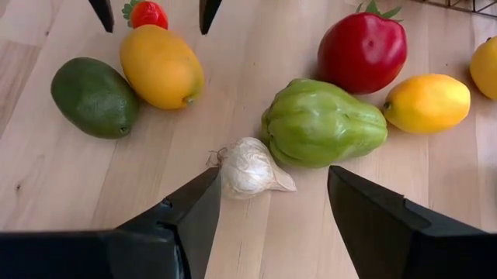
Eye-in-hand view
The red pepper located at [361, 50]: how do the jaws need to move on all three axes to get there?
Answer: The TCP reaches the red pepper located at [361, 50] after a tool-frame translation of 0.076 m to the right, 0.052 m up and 0.110 m forward.
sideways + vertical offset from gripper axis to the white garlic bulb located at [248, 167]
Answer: In the gripper's own frame, pointing the fingers straight at the white garlic bulb located at [248, 167] calls for a shift of 0.011 m to the left and 0.026 m down.
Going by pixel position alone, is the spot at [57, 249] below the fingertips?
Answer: Yes.
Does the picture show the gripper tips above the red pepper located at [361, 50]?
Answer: No.
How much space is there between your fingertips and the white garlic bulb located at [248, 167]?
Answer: From the end effector fingertips to the white garlic bulb located at [248, 167] it is 0.072 m.
